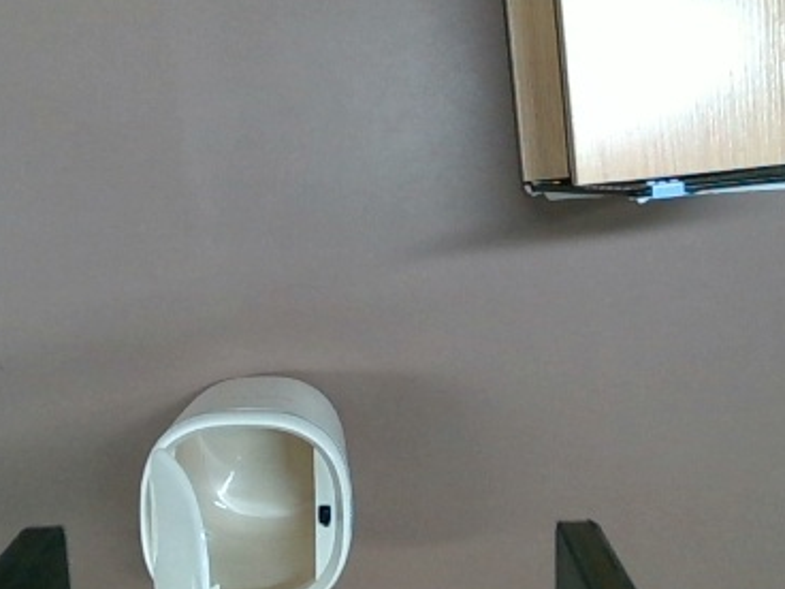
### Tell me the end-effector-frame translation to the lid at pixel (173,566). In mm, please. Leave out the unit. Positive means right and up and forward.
(-116, -198, 333)

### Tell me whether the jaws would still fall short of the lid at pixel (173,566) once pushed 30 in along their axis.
no

